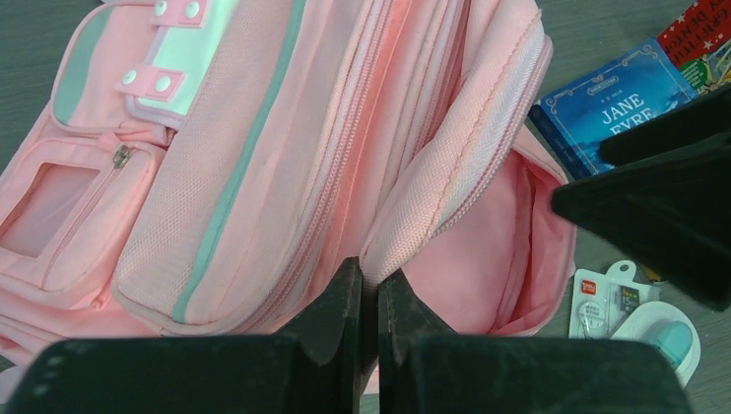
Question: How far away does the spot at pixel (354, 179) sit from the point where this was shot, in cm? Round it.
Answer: 17 centimetres

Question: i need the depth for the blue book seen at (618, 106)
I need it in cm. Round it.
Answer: 43 centimetres

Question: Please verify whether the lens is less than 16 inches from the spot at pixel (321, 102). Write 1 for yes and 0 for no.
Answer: 1

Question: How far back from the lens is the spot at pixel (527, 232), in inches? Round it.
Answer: 14 inches

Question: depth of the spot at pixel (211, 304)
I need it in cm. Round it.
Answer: 17 centimetres

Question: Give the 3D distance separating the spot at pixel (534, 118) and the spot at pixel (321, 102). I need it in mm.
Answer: 338 millimetres

